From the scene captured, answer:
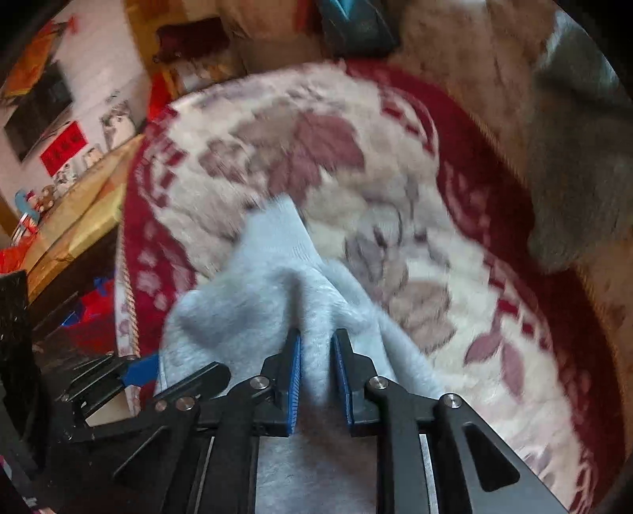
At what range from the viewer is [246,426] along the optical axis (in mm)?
58

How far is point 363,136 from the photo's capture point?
0.236 metres

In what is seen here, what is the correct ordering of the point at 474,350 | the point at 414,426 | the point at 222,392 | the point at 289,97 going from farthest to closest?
the point at 289,97
the point at 474,350
the point at 222,392
the point at 414,426

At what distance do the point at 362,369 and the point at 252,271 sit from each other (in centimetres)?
7.2

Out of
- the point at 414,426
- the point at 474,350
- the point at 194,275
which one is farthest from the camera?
the point at 194,275

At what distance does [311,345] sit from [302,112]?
0.844 ft

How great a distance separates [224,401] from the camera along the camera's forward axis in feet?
0.236

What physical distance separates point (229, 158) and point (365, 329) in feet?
0.701

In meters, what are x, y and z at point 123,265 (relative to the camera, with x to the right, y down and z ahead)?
(-0.224, -0.007, 0.221)

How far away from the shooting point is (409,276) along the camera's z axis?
0.213m

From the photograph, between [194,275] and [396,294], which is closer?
[396,294]

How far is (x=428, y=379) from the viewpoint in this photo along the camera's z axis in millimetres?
118

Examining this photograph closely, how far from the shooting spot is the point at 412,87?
26.8cm

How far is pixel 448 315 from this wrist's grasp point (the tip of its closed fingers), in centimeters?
12.5

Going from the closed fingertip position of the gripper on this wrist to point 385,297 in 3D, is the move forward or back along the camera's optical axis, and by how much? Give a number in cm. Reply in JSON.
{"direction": "forward", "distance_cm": 7.0}

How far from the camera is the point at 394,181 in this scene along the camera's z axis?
24.1 cm

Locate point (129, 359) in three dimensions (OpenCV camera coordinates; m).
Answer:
(-0.130, 0.062, 0.126)

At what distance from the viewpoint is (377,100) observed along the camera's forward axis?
25.1cm

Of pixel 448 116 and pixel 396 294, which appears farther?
pixel 448 116

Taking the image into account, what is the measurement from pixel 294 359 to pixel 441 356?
0.126 meters

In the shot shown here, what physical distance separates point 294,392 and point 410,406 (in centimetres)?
4.2

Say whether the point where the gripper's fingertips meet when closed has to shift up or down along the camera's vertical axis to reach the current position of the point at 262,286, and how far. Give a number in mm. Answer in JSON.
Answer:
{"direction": "up", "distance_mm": 29}

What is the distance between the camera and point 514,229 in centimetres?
21.3

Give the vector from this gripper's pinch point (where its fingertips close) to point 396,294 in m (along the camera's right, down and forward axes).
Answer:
(0.070, -0.017, 0.072)

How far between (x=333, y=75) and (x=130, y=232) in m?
0.383

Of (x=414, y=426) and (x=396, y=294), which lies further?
(x=396, y=294)

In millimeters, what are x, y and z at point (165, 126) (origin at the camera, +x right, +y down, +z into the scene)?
(-222, -218, 267)
